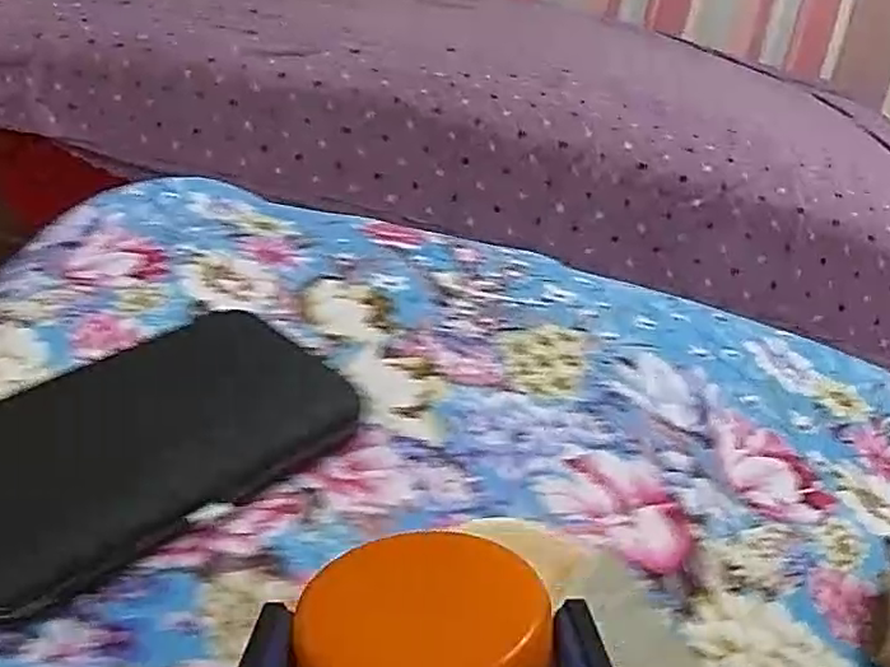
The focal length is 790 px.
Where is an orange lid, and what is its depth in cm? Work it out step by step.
Position in the image: (424, 630)
Edges: (293, 642), (550, 642)
Size in the image = 550 - 293 = 257 px
True size ~ 3.7 cm
Depth = focal length * true size / size in the image = 790 * 3.7 / 257 = 11.4 cm
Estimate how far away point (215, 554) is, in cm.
22.7
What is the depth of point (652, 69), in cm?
128.7
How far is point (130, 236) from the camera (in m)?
0.365
